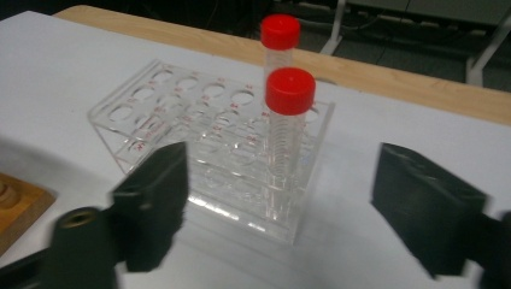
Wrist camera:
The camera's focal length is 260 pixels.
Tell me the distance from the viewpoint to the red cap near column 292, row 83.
The distance from the camera to the red cap near column 292, row 83 is 4.2 inches.
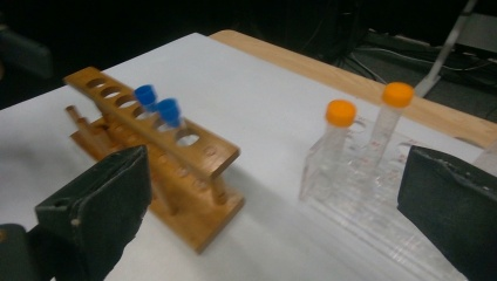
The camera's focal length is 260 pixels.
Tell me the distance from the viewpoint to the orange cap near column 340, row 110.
The distance from the camera to the orange cap near column 340, row 110 is 7.2 inches.
